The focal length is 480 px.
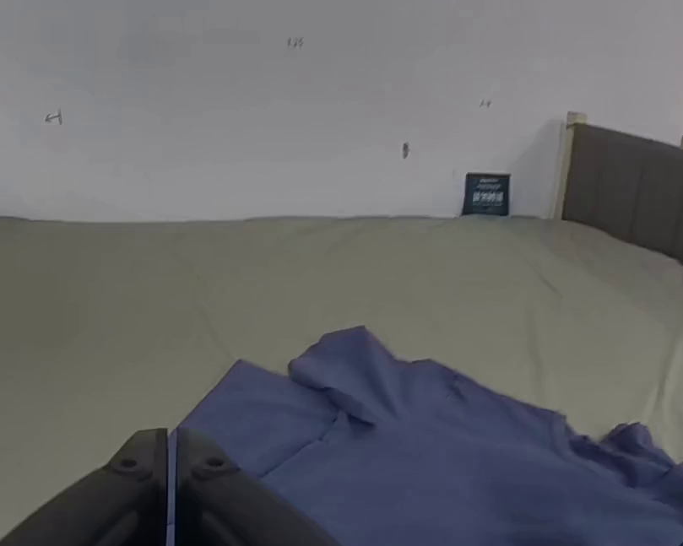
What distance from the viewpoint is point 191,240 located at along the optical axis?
100.9cm

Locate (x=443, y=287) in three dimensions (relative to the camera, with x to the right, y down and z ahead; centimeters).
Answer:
(19.5, 2.8, 91.4)

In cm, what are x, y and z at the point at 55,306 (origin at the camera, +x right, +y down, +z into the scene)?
(-43.7, 6.0, 64.7)

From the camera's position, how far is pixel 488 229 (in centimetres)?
130.7

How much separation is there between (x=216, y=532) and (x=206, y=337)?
59.4 cm

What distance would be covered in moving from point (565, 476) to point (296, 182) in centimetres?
102.8

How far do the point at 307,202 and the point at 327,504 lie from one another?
3.337 ft

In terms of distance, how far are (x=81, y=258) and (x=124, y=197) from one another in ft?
1.244

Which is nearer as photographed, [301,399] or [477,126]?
[301,399]

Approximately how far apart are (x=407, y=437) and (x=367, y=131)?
3.251 feet

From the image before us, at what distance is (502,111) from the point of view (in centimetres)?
144.1

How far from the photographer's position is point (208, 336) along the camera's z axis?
2.133 ft

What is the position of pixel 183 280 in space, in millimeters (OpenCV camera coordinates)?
(-275, 15, 809)

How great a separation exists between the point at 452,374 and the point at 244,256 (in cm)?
50.1

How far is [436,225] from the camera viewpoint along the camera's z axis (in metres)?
1.296

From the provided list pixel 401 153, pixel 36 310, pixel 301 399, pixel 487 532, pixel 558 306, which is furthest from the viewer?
pixel 401 153

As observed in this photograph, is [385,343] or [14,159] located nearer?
[385,343]

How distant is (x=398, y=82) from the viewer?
129.9 centimetres

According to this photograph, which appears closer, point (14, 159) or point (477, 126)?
point (14, 159)

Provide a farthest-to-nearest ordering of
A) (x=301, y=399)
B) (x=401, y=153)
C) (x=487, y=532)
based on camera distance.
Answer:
(x=401, y=153), (x=301, y=399), (x=487, y=532)

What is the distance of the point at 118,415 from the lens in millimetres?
466

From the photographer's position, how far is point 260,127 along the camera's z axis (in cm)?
122.0

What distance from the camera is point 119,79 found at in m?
1.052
